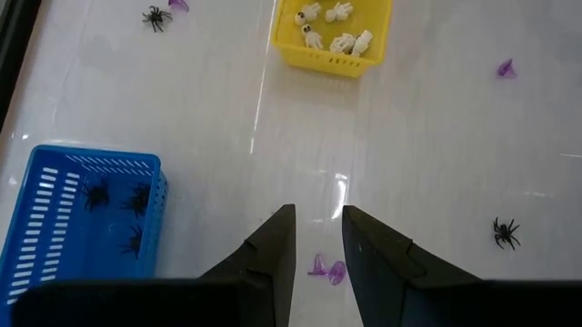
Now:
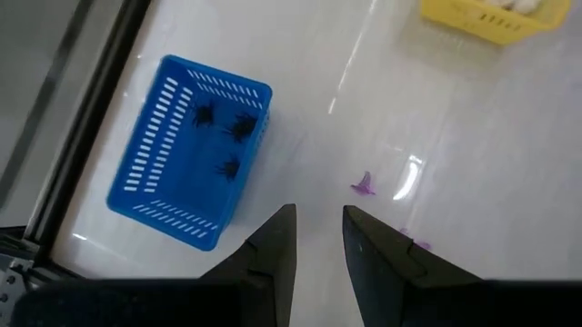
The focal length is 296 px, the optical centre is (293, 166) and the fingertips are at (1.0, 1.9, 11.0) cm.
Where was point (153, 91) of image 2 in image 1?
[27, 186]
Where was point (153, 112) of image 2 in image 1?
[32, 208]
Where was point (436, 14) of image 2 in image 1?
[299, 62]
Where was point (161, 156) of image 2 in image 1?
[53, 252]
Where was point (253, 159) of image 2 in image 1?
[157, 228]
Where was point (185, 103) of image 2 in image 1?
[73, 188]
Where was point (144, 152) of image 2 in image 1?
[28, 253]
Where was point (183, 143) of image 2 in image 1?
[78, 230]
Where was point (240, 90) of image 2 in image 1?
[129, 164]
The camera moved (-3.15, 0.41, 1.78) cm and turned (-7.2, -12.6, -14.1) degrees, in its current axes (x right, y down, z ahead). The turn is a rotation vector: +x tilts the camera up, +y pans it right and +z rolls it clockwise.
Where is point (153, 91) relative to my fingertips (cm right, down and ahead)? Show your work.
Match in image 1: (27, 186)
Lens distortion: small, but the parallax is too slight for a reliable depth
Depth by eye ≈ 27.1 cm
Right of the camera ≈ -13.0 cm
Down from the camera ≈ -7.0 cm
Offset = (right, down, depth) − fingertips = (-13.0, -7.0, 27.1) − (1.0, 1.9, 11.0) = (-14.0, -8.9, 16.1) cm
Between the fingers? no
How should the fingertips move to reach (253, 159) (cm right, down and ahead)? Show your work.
Match in image 1: (157, 228)
Lens distortion: small
Corrected for the turn = (157, 228) rotated by (7.2, 12.6, 14.1) degrees = (225, 163)
Disparity in x = 225 − 253 = -28 px
Pixels from centre = 225 − 293 = -68 px
Depth = (focal length × move right − pixels from centre × move ahead) ÷ disparity = (296 × (-3.15) − (-68) × 1.78) ÷ (-28) = (-932.4 − (-121.04)) ÷ (-28) = -811.36 ÷ (-28) = 29.0 cm
Right of the camera = (x − centre x) × depth ÷ focal length = (253 − 293) × 29.0 ÷ 296 = -3.9 cm
Down from the camera = (y − centre y) × depth ÷ focal length = (159 − 166) × 29.0 ÷ 296 = -0.7 cm
Offset = (right, down, depth) − fingertips = (-3.9, -0.7, 29.0) − (1.0, 1.9, 11.0) = (-4.9, -2.6, 18.0) cm
Between the fingers? no
